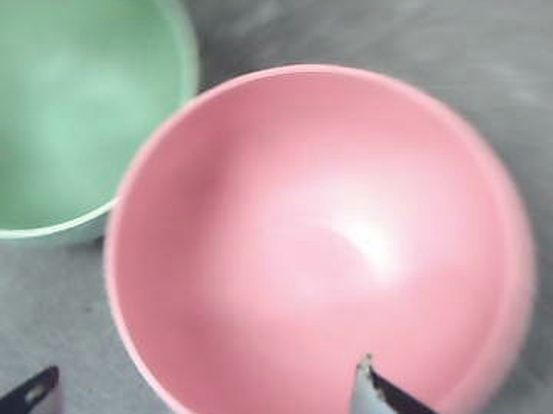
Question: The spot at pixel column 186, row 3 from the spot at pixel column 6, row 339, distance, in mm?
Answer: Around 216 mm

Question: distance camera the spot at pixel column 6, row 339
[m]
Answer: Around 0.342 m

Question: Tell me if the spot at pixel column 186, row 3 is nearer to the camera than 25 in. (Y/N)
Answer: Y

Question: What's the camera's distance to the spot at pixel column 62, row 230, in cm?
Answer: Around 28.7 cm

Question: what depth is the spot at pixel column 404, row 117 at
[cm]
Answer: Around 28.7 cm

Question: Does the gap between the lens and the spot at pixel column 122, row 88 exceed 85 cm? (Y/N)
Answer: N

